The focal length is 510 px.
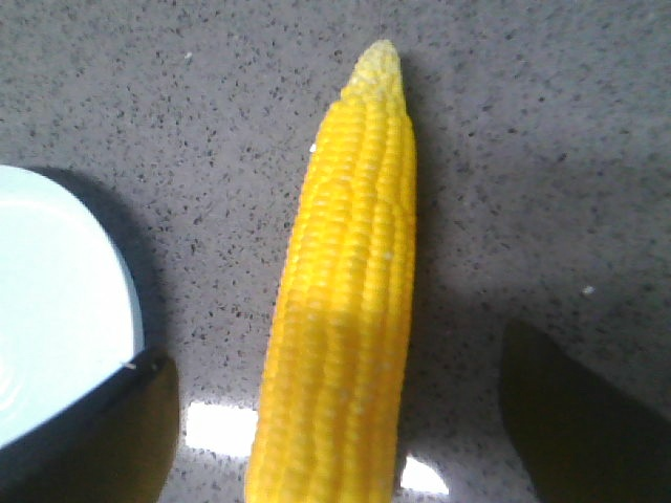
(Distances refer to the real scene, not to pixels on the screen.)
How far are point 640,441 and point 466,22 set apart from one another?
0.199 metres

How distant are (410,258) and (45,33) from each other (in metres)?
0.240

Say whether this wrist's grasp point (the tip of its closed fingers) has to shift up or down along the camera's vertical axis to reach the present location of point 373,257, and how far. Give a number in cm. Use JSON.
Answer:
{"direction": "up", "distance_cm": 2.6}

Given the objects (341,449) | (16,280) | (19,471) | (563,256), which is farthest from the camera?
(16,280)

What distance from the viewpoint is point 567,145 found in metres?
0.207

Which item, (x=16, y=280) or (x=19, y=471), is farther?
(x=16, y=280)

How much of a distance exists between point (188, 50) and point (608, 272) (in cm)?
21.5

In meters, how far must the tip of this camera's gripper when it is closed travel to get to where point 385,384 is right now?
0.053

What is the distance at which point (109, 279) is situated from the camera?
0.734 feet

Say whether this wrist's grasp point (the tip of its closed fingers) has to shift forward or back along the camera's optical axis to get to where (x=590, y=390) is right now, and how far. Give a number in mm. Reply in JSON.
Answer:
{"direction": "back", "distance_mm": 29}

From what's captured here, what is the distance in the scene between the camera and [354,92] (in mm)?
195

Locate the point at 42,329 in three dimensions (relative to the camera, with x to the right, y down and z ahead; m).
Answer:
(-0.134, 0.042, 0.241)

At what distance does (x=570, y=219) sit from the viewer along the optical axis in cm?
20.1

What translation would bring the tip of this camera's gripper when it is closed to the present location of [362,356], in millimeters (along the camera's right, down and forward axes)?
(6, 5, 46)

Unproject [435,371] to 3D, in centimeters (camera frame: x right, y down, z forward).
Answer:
(4.0, 5.1, 20.1)

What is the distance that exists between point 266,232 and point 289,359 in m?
0.077

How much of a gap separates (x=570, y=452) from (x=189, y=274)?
180mm

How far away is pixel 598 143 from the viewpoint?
204 millimetres

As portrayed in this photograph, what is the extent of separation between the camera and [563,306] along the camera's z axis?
0.639 ft

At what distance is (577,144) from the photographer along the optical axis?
20.6cm

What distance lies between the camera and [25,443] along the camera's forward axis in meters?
0.077

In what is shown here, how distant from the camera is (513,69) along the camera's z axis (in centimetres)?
21.9

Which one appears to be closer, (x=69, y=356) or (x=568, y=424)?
(x=568, y=424)

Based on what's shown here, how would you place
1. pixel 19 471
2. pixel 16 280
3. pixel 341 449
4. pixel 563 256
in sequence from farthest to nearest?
pixel 16 280
pixel 563 256
pixel 341 449
pixel 19 471

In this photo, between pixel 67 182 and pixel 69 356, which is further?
pixel 67 182

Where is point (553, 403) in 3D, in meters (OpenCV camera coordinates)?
(0.040, 0.030, 0.093)

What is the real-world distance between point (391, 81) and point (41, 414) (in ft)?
0.685
